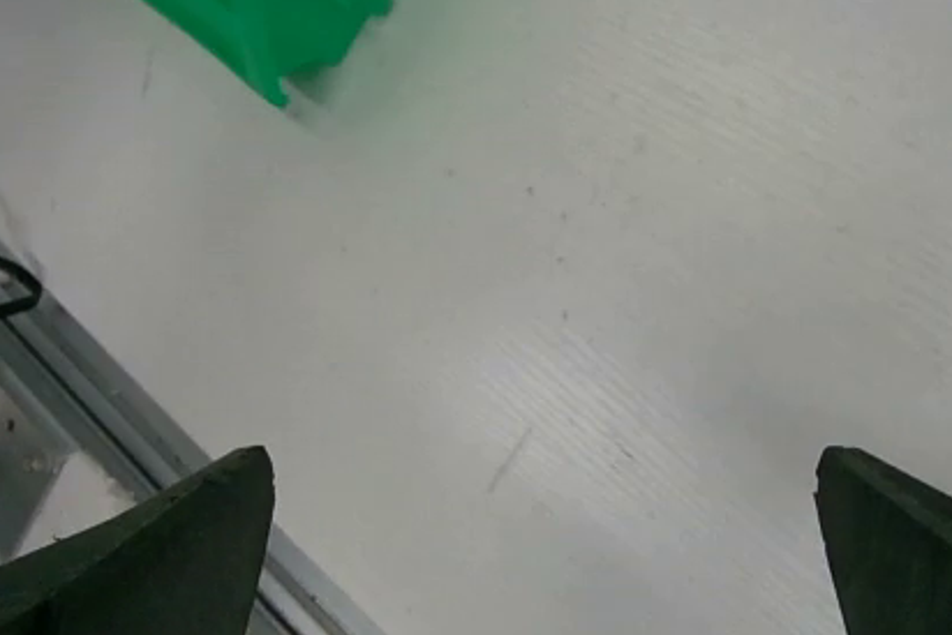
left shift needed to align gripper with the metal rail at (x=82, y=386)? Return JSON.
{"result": true}
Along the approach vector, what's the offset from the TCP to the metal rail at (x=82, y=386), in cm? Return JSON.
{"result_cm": 18.8}
